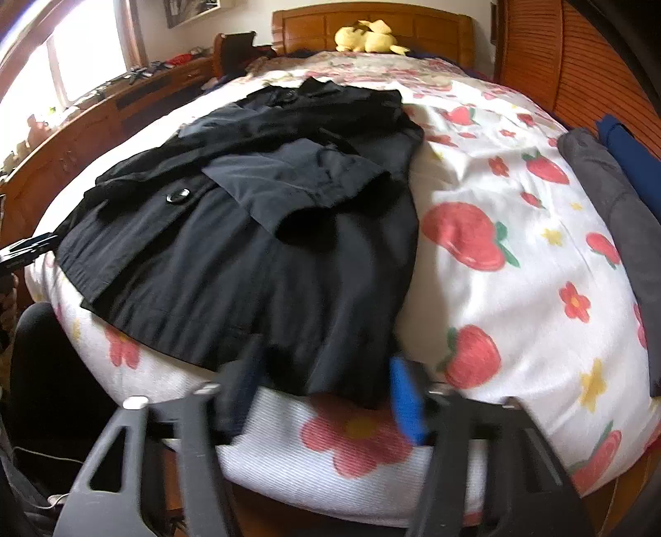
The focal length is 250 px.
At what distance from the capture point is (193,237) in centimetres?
17.8

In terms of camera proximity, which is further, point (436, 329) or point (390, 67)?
point (390, 67)

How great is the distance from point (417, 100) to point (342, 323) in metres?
0.532

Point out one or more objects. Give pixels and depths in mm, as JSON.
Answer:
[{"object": "black coat", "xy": [265, 231], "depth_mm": 170}]

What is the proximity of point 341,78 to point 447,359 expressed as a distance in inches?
34.81

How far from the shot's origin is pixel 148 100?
963 mm

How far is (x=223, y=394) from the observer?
72mm

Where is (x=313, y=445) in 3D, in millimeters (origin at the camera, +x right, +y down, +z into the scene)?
(-4, 77, 100)

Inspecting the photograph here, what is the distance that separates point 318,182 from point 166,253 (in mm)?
131

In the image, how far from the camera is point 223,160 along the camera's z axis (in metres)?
0.240

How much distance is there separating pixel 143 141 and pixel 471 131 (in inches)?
29.78

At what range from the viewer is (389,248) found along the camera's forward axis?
156 millimetres

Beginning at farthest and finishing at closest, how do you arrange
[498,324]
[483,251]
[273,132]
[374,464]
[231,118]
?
[231,118] > [273,132] > [483,251] > [498,324] > [374,464]

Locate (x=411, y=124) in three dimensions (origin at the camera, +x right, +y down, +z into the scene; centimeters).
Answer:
(12.5, -21.7, 29.7)

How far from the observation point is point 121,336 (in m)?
0.138

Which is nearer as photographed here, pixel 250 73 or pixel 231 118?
pixel 231 118

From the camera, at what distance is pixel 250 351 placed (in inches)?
3.92

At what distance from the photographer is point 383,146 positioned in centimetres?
25.2
